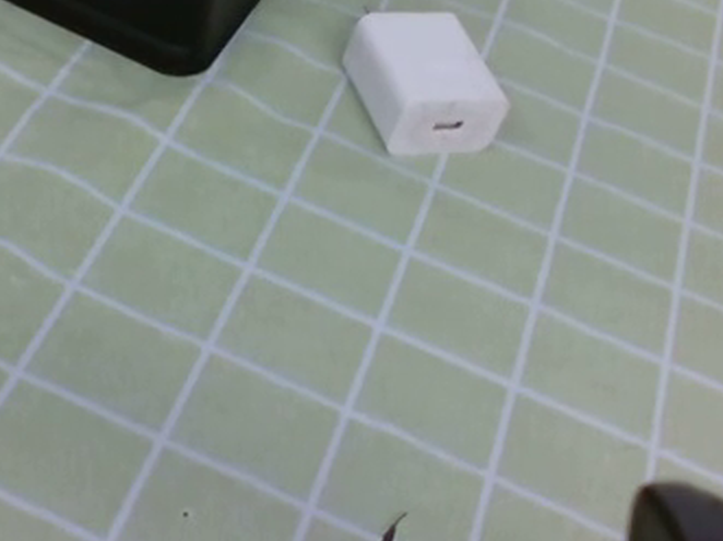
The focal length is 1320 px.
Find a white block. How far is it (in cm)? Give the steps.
Pixel: (431, 97)
Edges: (387, 14), (462, 152)
Size in pixels = sqrt((462 - 387)**2 + (152 - 14)**2) = 157 px
Real size ~ 6.2 cm
Depth = focal length * real size / size in pixels = 1320 * 6.2 / 157 = 52.1 cm
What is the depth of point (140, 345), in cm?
41.8
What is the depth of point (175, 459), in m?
0.39
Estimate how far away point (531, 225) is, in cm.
50.1
